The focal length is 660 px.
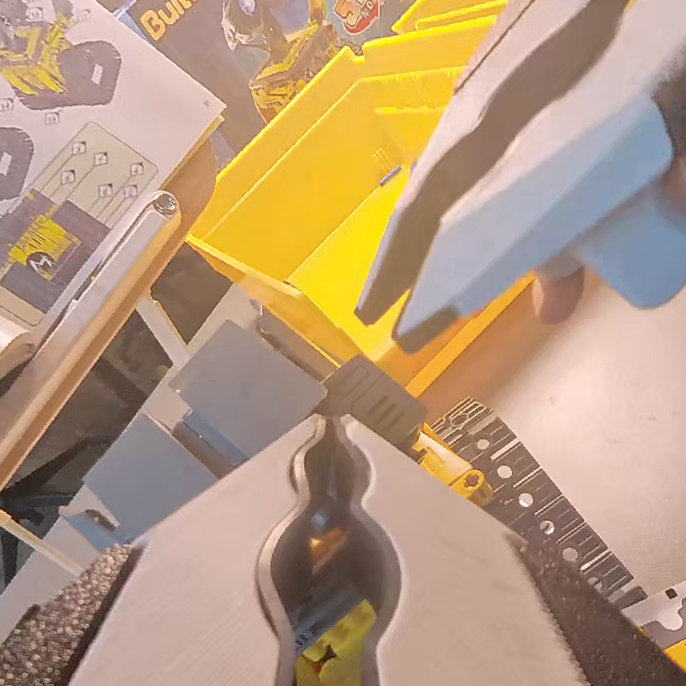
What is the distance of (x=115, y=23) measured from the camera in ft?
1.32

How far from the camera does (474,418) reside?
24.9 cm

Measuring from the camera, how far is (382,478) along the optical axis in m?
0.11

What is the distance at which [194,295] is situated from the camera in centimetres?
130.3

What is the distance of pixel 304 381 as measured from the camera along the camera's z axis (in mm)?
157

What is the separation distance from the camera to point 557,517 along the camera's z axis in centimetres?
21.4

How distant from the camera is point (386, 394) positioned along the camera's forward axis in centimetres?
16.4

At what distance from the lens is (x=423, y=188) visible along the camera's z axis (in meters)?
0.17
